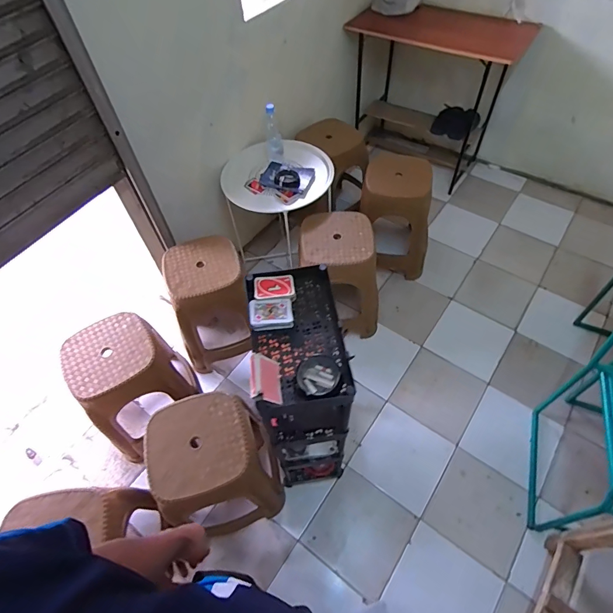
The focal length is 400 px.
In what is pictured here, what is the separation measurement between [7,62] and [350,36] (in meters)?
1.52

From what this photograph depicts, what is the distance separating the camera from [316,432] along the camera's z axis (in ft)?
3.26

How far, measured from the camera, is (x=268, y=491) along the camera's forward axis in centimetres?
122.1

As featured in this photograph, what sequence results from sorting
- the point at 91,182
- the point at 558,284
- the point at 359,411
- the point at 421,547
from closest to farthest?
the point at 91,182 → the point at 421,547 → the point at 359,411 → the point at 558,284

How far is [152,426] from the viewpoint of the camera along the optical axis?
109.5 centimetres

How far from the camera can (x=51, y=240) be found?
1617mm

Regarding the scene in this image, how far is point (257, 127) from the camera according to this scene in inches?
66.35

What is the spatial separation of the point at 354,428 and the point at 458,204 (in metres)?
1.36

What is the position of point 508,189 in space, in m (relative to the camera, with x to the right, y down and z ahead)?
(1.122, -0.649, 2.191)

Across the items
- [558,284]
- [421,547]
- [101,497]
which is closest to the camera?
[101,497]

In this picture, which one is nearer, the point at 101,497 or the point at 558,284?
the point at 101,497

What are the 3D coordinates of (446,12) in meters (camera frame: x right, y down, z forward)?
(0.656, -1.373, 1.846)

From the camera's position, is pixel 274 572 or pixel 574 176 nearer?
pixel 274 572

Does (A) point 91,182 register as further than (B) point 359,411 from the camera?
No

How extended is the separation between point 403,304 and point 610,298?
3.020ft

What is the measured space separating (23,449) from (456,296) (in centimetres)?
188.2

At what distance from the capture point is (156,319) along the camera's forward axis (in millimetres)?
1862

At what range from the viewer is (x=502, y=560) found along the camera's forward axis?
49.40 inches

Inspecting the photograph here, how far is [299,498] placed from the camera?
4.520 ft

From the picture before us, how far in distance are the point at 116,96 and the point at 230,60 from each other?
0.49 m

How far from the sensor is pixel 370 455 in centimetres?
145.6

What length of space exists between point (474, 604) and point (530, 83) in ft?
7.09

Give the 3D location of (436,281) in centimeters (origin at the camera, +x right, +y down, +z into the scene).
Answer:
(61.4, -12.0, 186.9)
